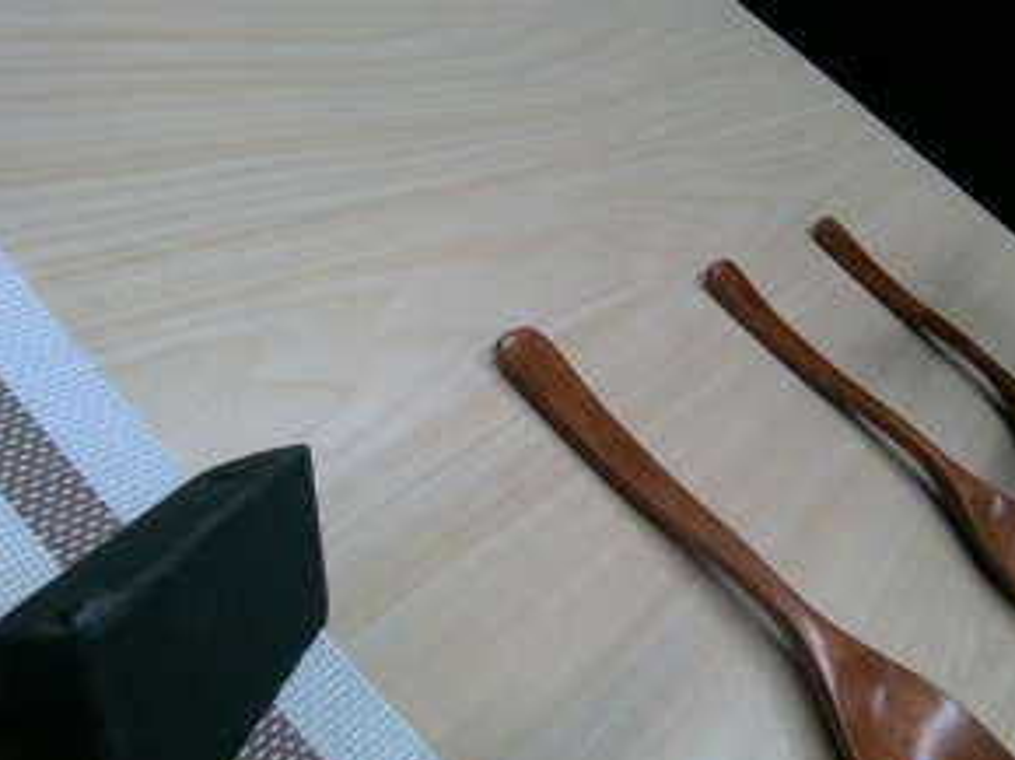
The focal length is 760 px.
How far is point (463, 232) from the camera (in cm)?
23.4
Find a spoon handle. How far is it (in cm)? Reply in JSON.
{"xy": [533, 362], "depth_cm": 20.2}
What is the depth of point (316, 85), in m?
0.25
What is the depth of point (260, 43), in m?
0.25
